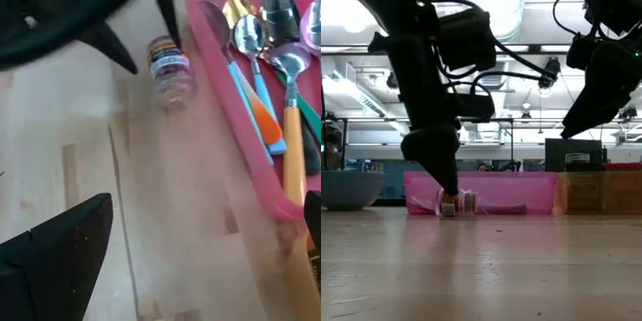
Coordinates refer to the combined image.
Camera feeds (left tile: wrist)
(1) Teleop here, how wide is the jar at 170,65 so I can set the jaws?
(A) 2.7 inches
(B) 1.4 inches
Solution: (B)
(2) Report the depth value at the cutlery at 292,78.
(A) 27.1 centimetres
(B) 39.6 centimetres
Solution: (A)
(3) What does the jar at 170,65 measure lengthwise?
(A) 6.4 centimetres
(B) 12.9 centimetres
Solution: (A)
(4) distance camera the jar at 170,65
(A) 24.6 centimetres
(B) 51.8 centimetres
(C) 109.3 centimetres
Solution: (A)
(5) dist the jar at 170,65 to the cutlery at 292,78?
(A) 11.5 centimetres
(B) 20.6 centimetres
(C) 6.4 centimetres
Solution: (A)
